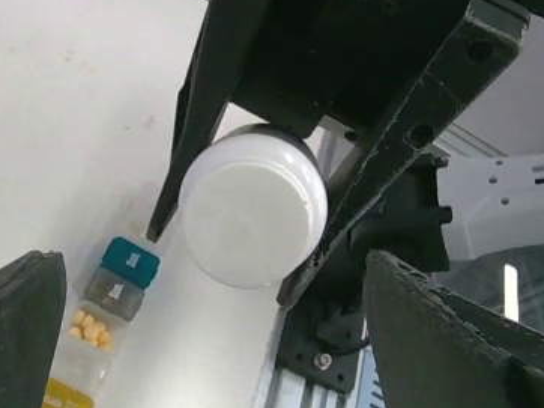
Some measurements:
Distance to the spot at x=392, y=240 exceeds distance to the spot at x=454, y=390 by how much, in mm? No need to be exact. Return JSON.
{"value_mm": 334}
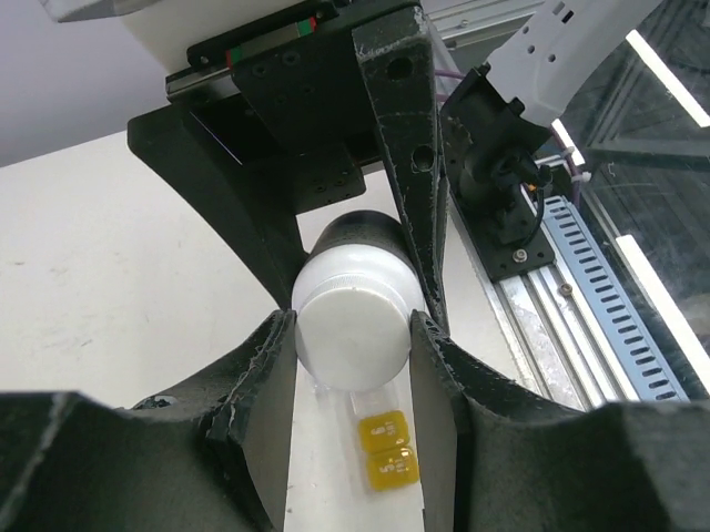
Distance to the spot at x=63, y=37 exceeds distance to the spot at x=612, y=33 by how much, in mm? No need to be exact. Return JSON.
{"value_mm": 210}
